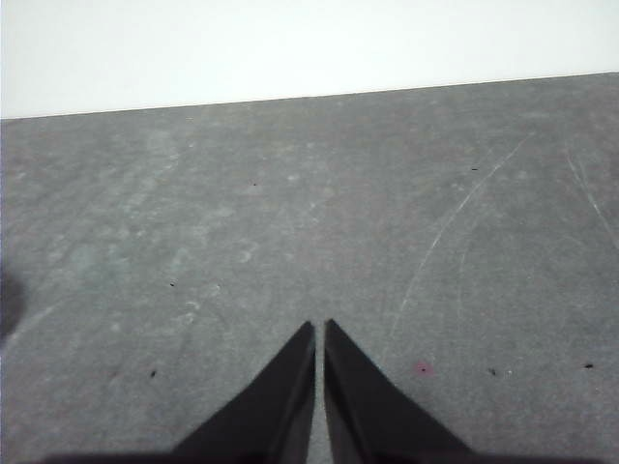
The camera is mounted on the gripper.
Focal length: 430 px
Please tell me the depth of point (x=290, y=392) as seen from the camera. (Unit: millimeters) 83 millimeters
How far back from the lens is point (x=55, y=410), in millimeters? 245 millimeters
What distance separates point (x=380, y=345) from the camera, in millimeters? 269 millimeters
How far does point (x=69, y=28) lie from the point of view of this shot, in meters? 0.642 meters
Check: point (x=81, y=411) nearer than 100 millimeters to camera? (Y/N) N
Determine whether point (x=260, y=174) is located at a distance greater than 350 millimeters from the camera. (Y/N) Y
